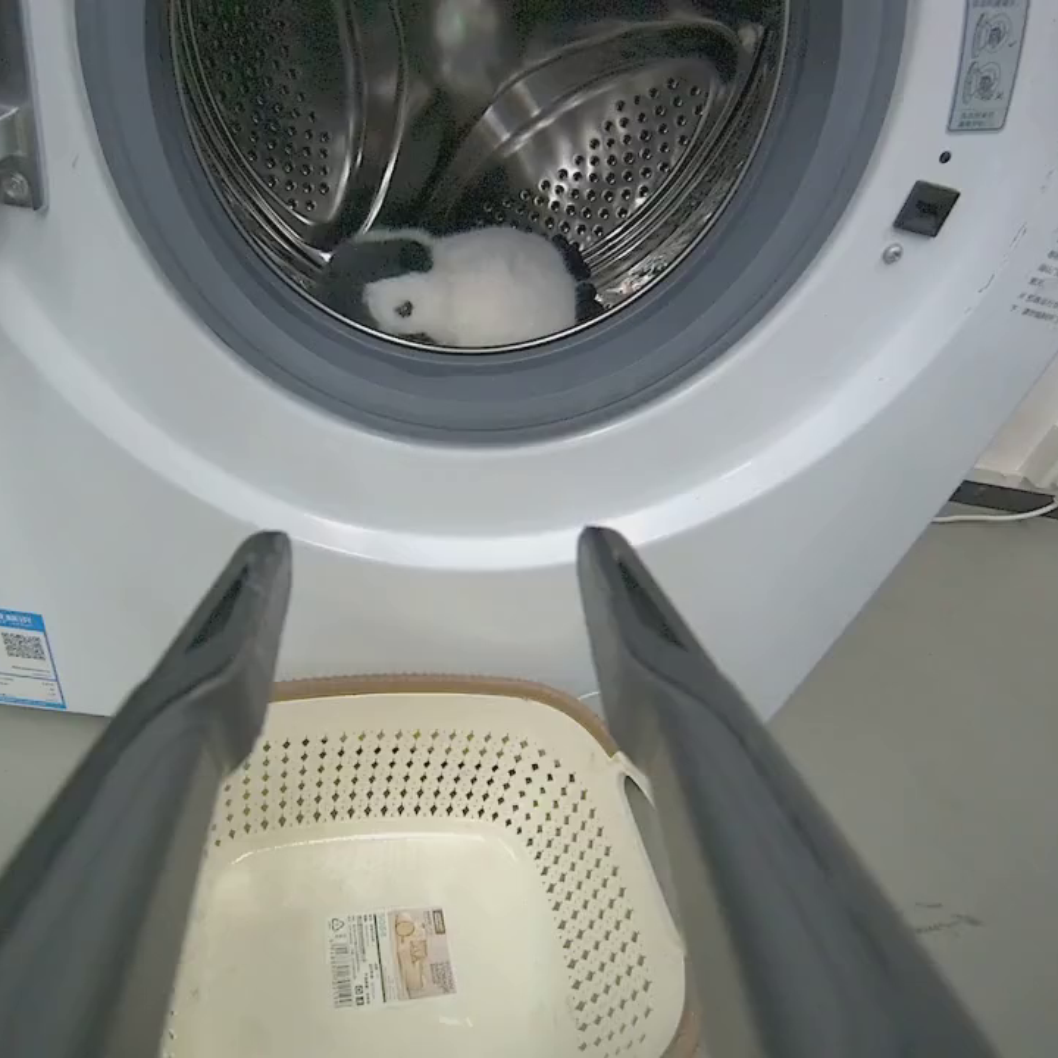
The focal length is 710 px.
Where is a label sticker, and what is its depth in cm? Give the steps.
Location: (388, 945)
Endpoints: (330, 963), (447, 951)
Size in pixels = sqrt((447 - 330)^2 + (963 - 951)^2) = 118 px
Actual size: about 7.9 cm
Depth = focal length * actual size / size in pixels = 710 * 7.9 / 118 = 47.5 cm
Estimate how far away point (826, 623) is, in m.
0.467
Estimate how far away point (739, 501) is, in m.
0.404
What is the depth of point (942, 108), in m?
0.295
